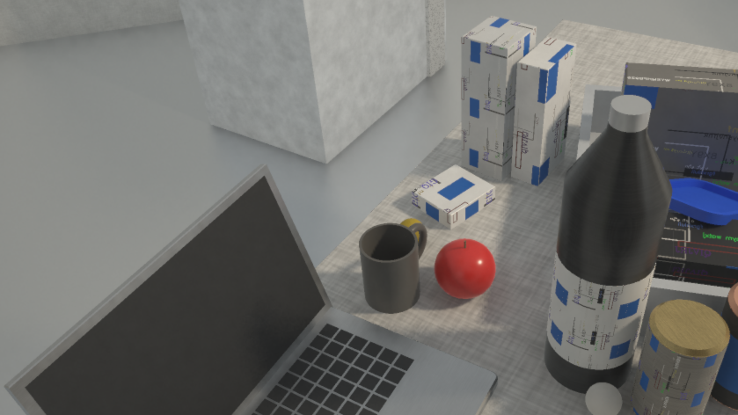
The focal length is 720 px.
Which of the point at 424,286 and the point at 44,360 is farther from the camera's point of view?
the point at 424,286

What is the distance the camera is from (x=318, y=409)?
28.43 inches

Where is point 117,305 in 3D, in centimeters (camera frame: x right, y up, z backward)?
(-21.2, -8.3, -61.0)

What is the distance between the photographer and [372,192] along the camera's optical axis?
7.258 ft

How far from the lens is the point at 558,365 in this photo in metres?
0.725

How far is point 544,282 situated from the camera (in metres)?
0.848

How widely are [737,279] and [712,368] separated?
17.6cm

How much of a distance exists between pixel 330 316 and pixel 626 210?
368mm

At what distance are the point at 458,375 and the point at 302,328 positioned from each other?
178 millimetres

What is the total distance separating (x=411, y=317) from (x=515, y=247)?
0.564 feet

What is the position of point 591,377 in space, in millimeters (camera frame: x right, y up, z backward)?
(219, -167, -707)

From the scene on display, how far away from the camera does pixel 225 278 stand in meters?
0.703

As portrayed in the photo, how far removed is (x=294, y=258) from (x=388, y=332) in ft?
0.434

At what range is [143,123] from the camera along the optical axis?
8.646 ft

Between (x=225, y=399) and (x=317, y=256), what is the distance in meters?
1.300

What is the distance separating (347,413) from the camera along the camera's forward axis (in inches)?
28.12

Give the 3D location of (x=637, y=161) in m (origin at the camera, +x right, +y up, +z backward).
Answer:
(0.212, 0.036, -0.568)

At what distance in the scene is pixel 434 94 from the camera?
8.641 ft

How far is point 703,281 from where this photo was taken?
77.6 cm
